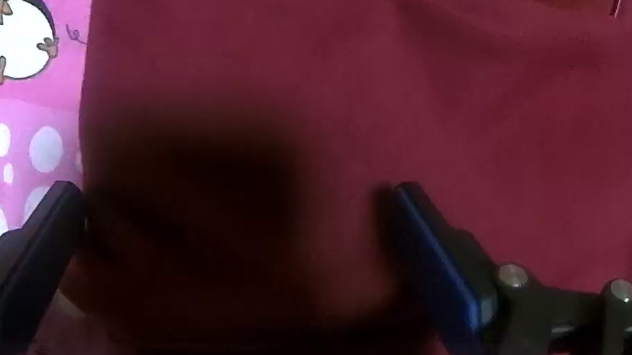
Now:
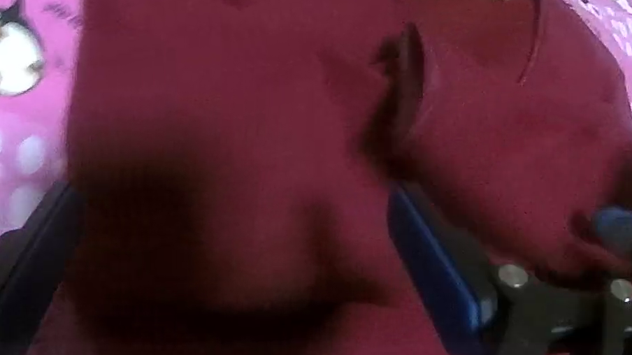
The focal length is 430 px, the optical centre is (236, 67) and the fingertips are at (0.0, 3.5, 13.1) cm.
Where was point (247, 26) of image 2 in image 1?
out of view
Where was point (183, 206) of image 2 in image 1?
[220, 192]
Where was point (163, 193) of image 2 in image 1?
[196, 177]
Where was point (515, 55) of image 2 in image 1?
out of view
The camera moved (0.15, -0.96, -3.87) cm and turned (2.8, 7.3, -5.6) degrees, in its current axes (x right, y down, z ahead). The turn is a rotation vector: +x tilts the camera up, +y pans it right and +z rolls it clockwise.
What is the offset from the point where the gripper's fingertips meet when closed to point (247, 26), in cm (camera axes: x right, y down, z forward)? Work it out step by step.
In image 1: out of view, so can't triangulate
Estimated depth ~ 19.6 cm
Right of the camera = (x - centre x) * depth / focal length = (247 - 236) * 19.6 / 430 = 0.5 cm
Down from the camera = (y - centre y) * depth / focal length = (26 - 67) * 19.6 / 430 = -1.9 cm
From the fingertips = (right, down, depth) - fingertips = (0.5, -1.9, 19.6) - (0.0, 3.5, 13.1) = (0.5, -5.4, 6.5) cm
Between the fingers? no
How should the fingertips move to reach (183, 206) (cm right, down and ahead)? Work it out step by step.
In image 1: (220, 192)
Lens distortion: too large to triangulate
Estimated depth ~ 15.5 cm
Right of the camera ~ -2.0 cm
Down from the camera ~ 5.2 cm
From the fingertips = (right, down, depth) - fingertips = (-2.0, 5.2, 15.5) - (0.0, 3.5, 13.1) = (-2.0, 1.7, 2.4) cm
Between the fingers? no
